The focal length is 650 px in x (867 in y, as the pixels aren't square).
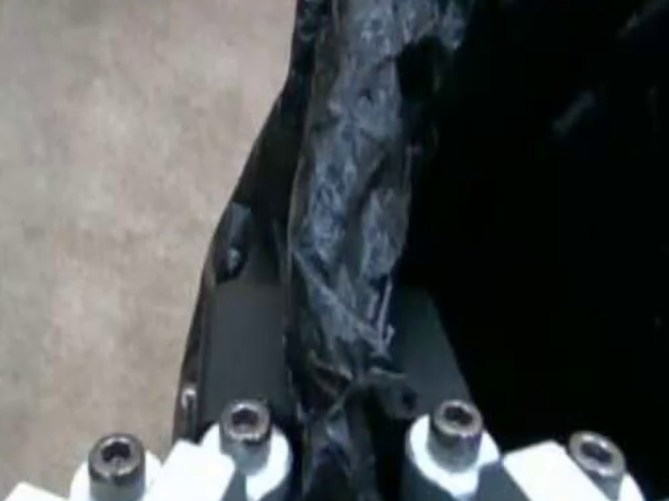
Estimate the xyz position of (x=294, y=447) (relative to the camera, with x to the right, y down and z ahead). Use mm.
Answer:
(-6, 22, 96)

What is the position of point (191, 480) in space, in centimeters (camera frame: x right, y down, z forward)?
(-1.8, 2.2, 8.0)

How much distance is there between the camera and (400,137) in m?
0.119

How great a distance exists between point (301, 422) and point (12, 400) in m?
0.449

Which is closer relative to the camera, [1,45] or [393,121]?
[393,121]

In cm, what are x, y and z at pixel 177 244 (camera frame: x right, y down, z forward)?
(-16.2, -0.5, 65.3)

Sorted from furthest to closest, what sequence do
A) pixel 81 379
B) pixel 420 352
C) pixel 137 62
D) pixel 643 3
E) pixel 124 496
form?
1. pixel 137 62
2. pixel 81 379
3. pixel 643 3
4. pixel 420 352
5. pixel 124 496

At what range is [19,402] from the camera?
469 mm

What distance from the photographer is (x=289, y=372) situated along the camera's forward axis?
9.9 cm

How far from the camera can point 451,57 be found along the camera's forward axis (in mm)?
133

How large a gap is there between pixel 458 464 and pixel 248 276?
0.167ft

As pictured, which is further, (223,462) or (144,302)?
(144,302)

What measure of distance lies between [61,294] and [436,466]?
0.530 metres

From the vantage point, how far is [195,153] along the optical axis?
76.6cm

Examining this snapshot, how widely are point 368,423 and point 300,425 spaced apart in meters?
0.010

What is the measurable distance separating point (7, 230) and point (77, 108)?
0.197 metres

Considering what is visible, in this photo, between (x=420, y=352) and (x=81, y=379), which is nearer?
(x=420, y=352)

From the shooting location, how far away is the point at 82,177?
66.5 cm

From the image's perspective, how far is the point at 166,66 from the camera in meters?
0.873

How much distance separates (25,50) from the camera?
77.8 cm

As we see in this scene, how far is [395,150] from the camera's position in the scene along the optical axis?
118 millimetres

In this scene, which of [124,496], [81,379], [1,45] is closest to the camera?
[124,496]
